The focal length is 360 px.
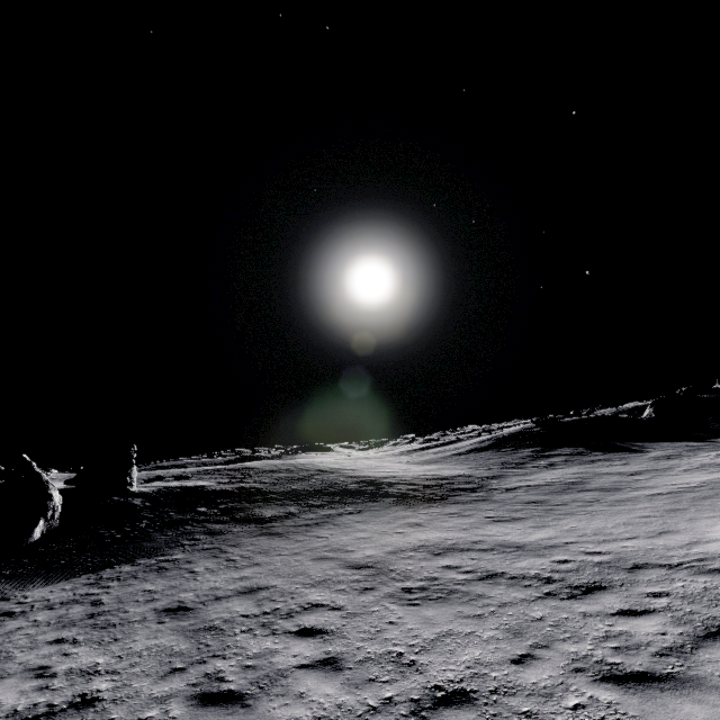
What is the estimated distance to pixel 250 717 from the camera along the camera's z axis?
495 centimetres

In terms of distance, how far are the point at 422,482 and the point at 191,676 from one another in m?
16.7

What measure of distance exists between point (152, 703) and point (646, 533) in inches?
455

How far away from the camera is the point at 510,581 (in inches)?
317

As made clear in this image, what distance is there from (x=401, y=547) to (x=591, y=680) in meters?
7.06

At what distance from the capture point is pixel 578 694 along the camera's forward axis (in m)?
4.48

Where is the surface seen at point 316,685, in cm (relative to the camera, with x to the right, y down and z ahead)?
(-65, 490, 541)

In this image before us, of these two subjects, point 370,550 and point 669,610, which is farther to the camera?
point 370,550

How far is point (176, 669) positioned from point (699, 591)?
9303 millimetres

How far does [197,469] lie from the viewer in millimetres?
29781

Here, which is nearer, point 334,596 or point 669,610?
point 669,610

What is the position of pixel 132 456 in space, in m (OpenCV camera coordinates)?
(-14.40, 6.08, 22.75)

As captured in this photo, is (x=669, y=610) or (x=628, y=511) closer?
(x=669, y=610)

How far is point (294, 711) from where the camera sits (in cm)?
494

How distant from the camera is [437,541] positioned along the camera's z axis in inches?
450

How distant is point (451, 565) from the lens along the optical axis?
9477mm

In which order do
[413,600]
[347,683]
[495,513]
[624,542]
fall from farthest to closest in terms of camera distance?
[495,513] → [624,542] → [413,600] → [347,683]

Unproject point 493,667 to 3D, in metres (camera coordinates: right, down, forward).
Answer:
(1.94, 4.49, 5.25)

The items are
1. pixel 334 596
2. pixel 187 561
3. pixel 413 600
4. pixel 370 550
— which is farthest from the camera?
pixel 187 561

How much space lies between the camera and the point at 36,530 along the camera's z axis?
50.8 feet

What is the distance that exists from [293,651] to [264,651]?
0.55 meters

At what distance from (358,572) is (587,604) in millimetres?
5435

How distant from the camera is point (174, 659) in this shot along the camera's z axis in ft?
21.9
